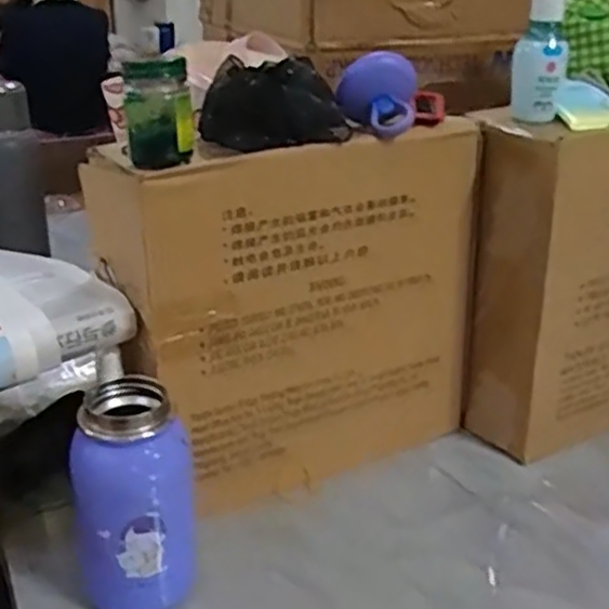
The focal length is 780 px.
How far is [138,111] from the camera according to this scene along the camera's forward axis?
1.621 ft

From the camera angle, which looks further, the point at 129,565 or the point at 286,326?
the point at 286,326

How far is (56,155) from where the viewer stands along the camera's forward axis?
99.0cm

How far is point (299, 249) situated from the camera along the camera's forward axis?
561 millimetres

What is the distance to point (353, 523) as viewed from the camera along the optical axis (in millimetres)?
593

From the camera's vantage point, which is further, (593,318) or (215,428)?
(593,318)

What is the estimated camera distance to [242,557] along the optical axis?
0.560 meters

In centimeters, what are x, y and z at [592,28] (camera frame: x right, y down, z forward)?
(25.0, -24.1, 68.5)

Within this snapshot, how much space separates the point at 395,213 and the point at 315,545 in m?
0.250

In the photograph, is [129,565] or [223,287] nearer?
[129,565]

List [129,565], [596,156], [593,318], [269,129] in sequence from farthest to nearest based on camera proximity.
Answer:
[593,318]
[596,156]
[269,129]
[129,565]

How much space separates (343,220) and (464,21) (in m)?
0.357

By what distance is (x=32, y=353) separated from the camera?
49.2 cm

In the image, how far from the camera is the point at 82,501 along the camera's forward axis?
1.559ft

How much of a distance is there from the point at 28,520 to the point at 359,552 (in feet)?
0.835

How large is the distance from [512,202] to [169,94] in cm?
28.8

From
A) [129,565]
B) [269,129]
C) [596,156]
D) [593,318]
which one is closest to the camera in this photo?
[129,565]

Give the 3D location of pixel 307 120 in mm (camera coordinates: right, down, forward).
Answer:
(2, -131, 549)

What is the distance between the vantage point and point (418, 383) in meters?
0.670

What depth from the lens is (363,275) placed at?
603 mm

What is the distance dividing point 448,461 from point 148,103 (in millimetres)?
383

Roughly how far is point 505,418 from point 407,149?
252 millimetres

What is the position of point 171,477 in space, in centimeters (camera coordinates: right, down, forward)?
(-8.4, 10.8, 49.1)
